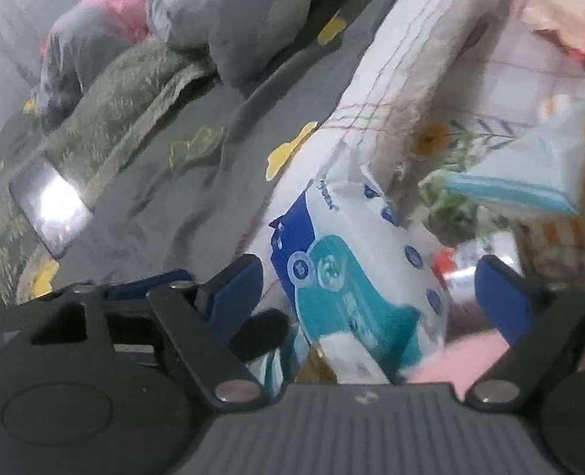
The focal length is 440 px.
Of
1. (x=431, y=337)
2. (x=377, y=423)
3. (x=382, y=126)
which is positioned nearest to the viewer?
(x=377, y=423)

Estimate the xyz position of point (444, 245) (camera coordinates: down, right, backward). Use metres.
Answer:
(0.007, 0.104, -0.292)

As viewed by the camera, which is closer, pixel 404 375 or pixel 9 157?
pixel 404 375

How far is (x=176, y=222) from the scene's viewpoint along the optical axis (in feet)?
1.348

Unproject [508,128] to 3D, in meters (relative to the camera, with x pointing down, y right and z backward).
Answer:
(-0.089, 0.180, -0.329)

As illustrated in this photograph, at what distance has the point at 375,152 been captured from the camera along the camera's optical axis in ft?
1.037

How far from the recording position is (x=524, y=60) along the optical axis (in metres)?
0.358

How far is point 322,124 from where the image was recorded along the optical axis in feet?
1.223

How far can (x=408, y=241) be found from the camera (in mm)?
233

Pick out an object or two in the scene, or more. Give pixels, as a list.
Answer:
- pink plush [455, 360]

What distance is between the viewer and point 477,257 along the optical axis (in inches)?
8.99

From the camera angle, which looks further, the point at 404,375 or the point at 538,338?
the point at 404,375

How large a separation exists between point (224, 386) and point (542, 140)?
0.525ft

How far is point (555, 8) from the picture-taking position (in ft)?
1.029

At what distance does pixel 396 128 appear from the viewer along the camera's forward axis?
12.61 inches

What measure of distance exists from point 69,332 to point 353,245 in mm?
168

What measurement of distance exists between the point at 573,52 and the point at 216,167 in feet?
1.187

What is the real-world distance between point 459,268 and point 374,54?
0.247m
